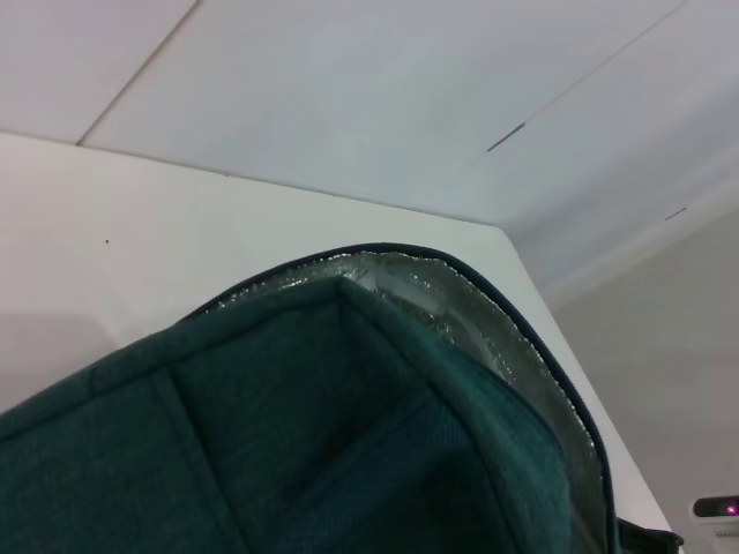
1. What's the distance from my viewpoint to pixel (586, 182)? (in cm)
It's roughly 90.3 cm from the lens.
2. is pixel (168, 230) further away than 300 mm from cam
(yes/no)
Yes
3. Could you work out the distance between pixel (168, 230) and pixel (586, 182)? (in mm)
That's roughly 614 mm.
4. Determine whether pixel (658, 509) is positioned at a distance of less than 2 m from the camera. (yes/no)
Yes
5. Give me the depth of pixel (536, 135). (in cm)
Around 70.0 cm.
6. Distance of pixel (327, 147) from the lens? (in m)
Somewhere near 0.556 m.
